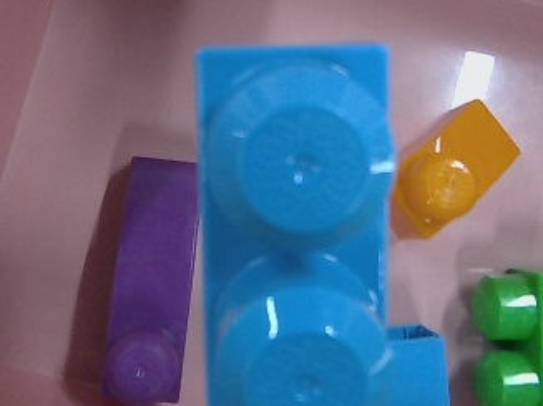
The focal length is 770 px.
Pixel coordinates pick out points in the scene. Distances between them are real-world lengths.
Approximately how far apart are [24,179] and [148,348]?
0.104m

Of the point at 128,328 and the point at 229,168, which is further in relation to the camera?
the point at 128,328

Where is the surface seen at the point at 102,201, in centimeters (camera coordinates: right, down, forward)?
(-7.6, -0.1, 34.5)

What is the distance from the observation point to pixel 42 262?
0.342 metres

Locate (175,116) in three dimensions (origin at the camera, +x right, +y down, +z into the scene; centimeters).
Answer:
(-4.4, -3.9, 35.0)

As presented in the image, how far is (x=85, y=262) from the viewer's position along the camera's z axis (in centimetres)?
34.3

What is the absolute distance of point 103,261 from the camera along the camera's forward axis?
0.344m

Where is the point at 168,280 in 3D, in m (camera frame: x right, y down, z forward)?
(-0.041, 0.031, 0.313)

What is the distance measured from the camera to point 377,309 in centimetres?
13.4

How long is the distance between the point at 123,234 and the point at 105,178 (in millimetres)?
43

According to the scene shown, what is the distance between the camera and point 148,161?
0.326 meters

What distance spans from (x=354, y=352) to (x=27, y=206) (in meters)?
0.259

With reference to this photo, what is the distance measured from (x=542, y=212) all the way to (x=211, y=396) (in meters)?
0.282

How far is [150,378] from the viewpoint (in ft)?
0.959

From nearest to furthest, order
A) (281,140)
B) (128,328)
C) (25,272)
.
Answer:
1. (281,140)
2. (128,328)
3. (25,272)

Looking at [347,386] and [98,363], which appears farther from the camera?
[98,363]

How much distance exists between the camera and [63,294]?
0.342 metres

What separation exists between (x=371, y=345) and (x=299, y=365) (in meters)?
0.011

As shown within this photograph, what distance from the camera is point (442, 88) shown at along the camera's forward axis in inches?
14.36

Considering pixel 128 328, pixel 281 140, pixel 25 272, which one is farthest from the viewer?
pixel 25 272

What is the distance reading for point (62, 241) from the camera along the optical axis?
0.343 meters

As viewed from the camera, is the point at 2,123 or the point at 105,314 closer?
the point at 2,123
